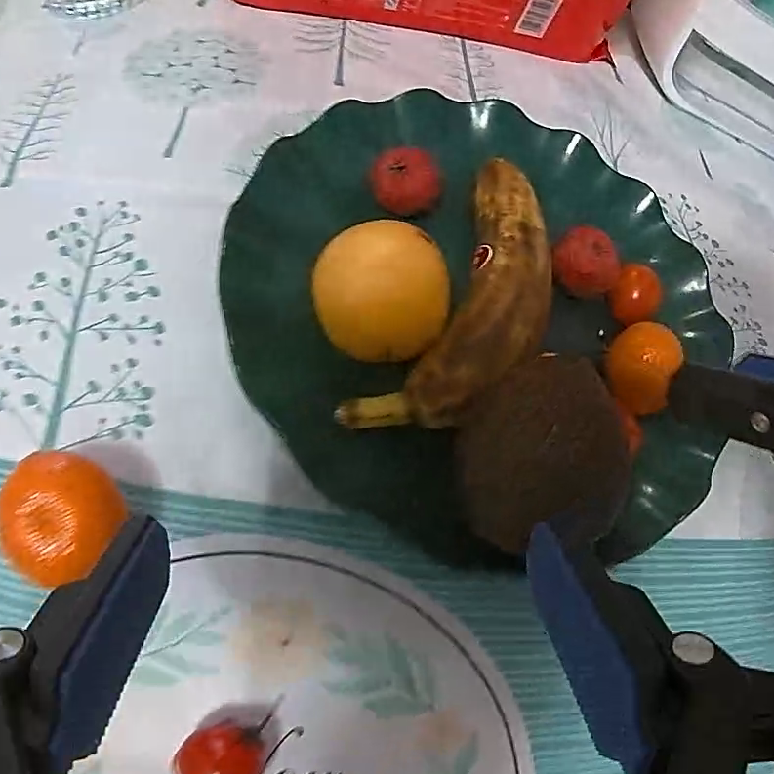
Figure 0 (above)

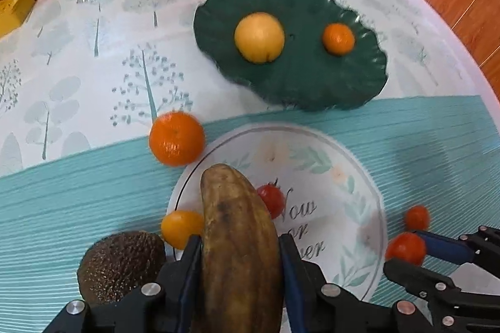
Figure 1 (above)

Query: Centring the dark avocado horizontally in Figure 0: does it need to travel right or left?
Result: left
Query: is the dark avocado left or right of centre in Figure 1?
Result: left
